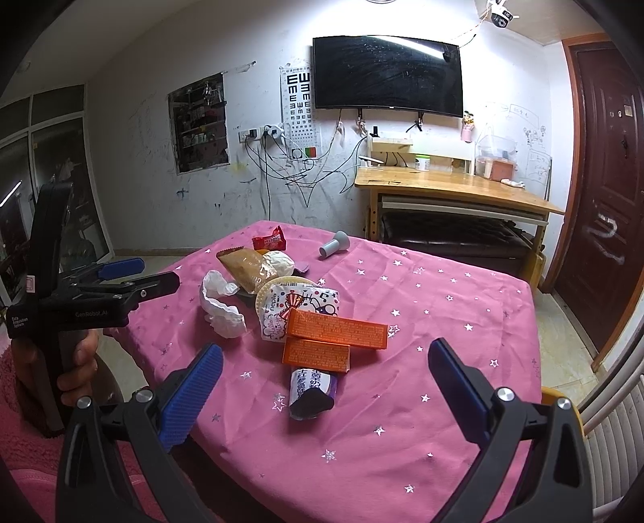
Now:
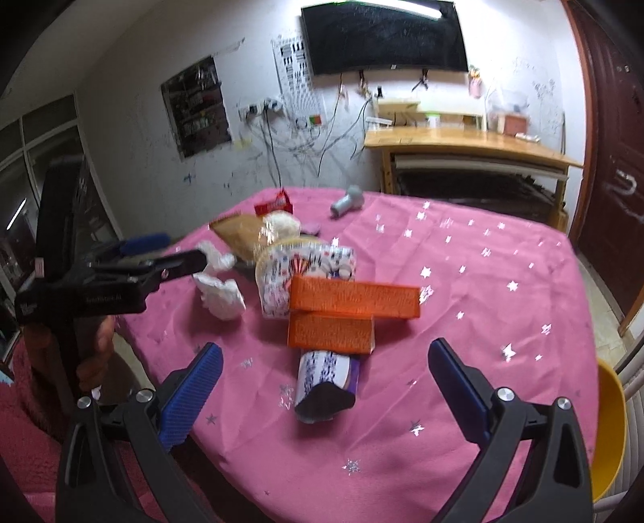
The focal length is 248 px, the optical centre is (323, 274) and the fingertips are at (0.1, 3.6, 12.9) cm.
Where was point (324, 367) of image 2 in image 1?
[312, 378]
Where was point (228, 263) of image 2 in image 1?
[232, 291]
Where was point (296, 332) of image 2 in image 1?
[289, 353]
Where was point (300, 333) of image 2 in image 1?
[292, 354]
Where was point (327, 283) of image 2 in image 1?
[316, 316]
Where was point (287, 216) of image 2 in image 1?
[284, 256]
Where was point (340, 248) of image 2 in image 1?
[328, 289]
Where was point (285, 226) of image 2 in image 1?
[282, 264]
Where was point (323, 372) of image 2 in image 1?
[311, 382]
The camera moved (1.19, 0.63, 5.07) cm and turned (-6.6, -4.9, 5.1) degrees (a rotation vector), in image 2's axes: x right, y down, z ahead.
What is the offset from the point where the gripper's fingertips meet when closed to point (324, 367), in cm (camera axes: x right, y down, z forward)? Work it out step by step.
Match in image 1: (312, 378)
Lens distortion: too large to triangulate
Depth ≈ 13.0 cm
Right of the camera ≈ 0.1 cm
Down from the camera ≈ 5.1 cm
From the fingertips = (right, down, depth) - fingertips = (0.1, 5.1, 13.0) - (0.1, 3.6, 12.9) = (0.0, 1.5, 0.1) cm
If I closed now, would that point be between the fingertips? maybe
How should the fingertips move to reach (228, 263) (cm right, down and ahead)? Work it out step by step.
Match in image 1: (232, 291)
Lens distortion: small
Corrected for the turn = (232, 291) rotated by (6.6, 4.9, -5.1) degrees = (256, 269)
Disparity in x = 256 - 228 = 28 px
Pixels from centre = 256 - 323 = -67 px
Depth = (focal length × move right - pixels from centre × move ahead) / disparity = (248 × 1.19 - (-67) × 5.07) / 28 = (295.12 - (-339.69)) / 28 = 634.81 / 28 = 22.7 cm
Right of the camera ≈ -9.1 cm
Down from the camera ≈ -1.0 cm
From the fingertips = (right, down, depth) - fingertips = (-9.1, -1.0, 22.7) - (0.1, 3.6, 12.9) = (-9.2, -4.6, 9.8) cm
If I closed now, would that point be between the fingertips? no
